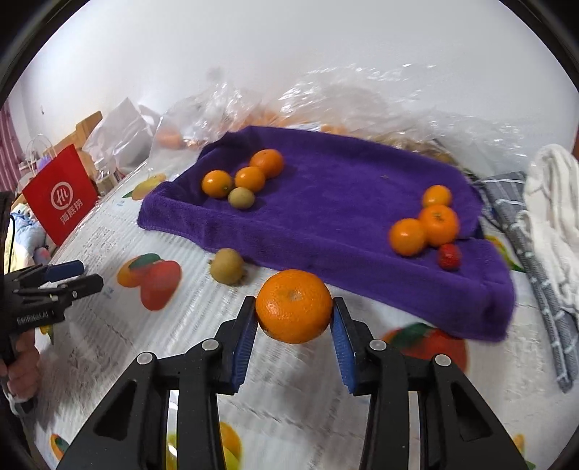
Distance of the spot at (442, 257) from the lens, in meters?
0.165 meters
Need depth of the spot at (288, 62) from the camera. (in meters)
0.316 meters
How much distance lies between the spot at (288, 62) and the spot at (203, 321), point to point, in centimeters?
44.1 centimeters
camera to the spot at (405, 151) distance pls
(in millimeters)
258 millimeters
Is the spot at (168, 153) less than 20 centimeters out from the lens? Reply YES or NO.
NO
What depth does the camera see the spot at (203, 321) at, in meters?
0.152 meters
